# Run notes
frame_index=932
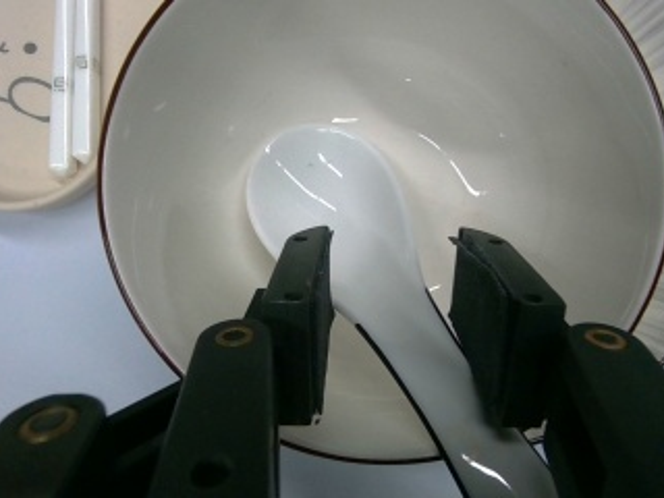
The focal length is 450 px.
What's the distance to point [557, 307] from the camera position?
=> 70mm
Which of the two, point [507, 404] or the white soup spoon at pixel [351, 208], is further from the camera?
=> The white soup spoon at pixel [351, 208]
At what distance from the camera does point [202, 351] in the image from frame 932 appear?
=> 68mm
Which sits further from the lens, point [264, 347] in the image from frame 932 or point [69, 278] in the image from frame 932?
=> Point [69, 278] in the image from frame 932
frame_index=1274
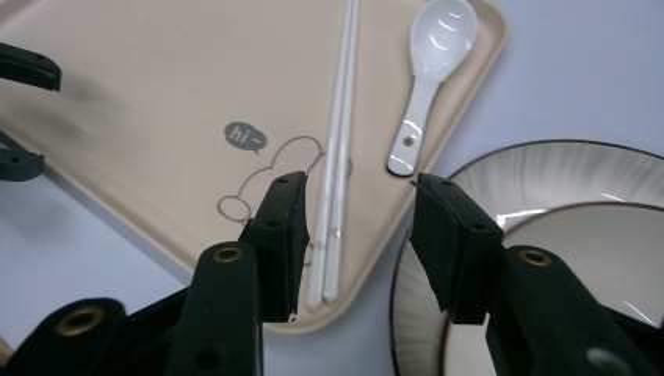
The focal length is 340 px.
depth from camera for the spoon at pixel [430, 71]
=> 222mm
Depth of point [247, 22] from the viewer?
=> 269mm
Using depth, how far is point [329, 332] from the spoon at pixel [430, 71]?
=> 171mm
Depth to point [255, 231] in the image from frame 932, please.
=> 152mm
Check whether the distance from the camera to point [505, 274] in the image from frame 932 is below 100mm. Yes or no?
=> Yes
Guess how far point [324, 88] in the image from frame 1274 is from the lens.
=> 236mm
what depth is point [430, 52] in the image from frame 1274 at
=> 228mm
